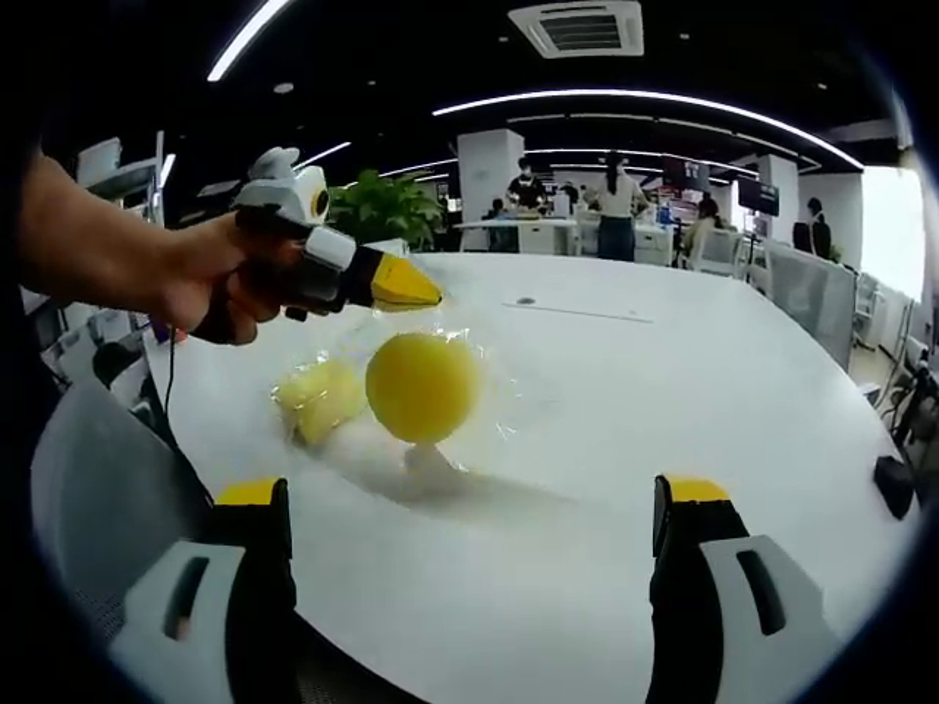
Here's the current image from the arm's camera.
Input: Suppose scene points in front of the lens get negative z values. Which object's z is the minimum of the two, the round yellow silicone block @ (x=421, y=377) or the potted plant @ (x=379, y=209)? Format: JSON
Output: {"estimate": "the potted plant"}
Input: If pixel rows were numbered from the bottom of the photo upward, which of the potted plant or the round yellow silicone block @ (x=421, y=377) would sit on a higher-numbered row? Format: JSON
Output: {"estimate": "the potted plant"}
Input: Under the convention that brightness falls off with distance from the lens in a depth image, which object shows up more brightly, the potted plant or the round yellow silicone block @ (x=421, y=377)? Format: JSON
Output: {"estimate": "the round yellow silicone block"}
